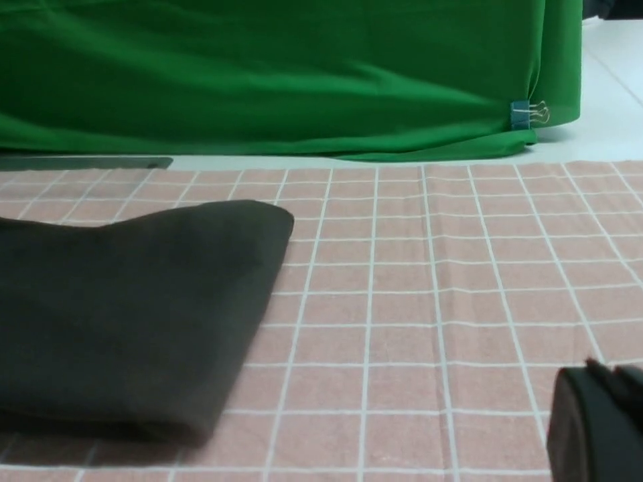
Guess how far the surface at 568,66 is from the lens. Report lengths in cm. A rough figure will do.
66 centimetres or so.
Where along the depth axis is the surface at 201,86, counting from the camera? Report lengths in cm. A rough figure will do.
Roughly 68 centimetres.
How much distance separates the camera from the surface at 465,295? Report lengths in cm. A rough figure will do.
Its depth is about 44 centimetres.
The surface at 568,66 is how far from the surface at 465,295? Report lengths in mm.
roughly 365 millimetres
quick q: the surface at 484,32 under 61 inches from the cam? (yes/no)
yes
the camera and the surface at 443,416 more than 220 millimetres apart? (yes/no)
yes
